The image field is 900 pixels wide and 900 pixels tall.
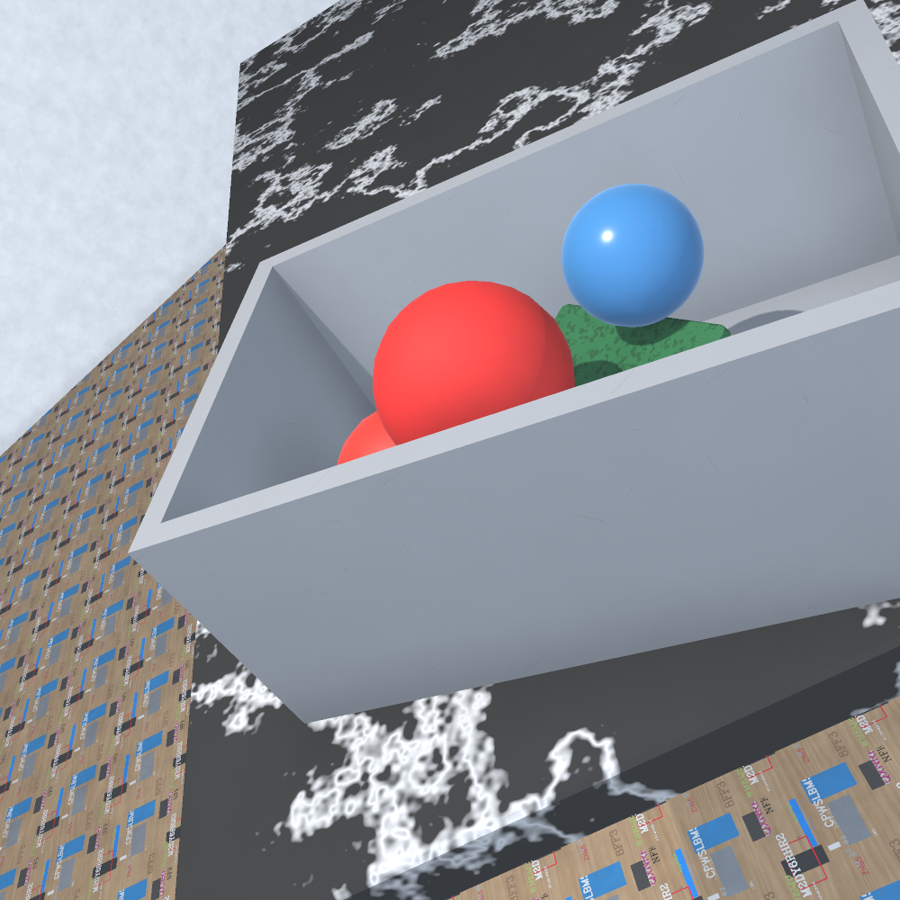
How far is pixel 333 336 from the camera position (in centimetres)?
53.4

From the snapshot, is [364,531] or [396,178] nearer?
[364,531]

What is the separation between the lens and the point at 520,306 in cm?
37.2

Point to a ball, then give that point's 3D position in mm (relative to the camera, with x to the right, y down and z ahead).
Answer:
[633, 255], at (69, -73, 380)

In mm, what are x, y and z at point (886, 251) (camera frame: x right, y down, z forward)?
(202, -92, 466)

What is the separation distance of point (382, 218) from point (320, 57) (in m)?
0.880

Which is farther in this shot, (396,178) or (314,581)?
(396,178)

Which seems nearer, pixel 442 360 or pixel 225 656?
pixel 442 360

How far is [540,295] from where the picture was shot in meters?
0.503

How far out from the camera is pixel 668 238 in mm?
381

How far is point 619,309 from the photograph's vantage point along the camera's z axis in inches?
15.48

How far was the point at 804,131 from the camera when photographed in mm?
432

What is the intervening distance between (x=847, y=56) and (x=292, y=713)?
36.4 centimetres

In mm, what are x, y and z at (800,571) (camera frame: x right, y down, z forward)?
(119, 41, 343)

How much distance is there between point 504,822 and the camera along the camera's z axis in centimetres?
36.0

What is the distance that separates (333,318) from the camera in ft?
1.727

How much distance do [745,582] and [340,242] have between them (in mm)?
259

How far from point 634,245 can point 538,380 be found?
0.066 meters
